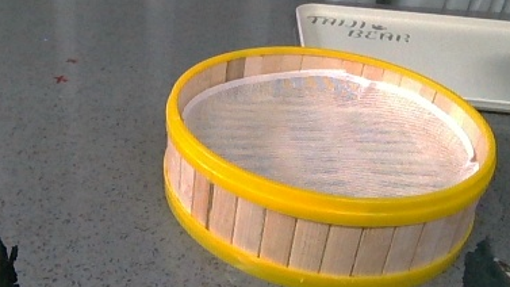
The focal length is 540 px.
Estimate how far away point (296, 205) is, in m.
0.283
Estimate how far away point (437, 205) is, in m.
0.289
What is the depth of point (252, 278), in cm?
31.9
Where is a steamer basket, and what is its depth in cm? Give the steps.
Pixel: (319, 243)
Edge pixels: (168, 135), (475, 205)
Size in the image = √((475 - 168)² + (205 - 135)²) = 315 px
True size ≈ 18.4 cm
Depth = focal length · true size / size in the image = 540 · 18.4 / 315 = 31.5 cm
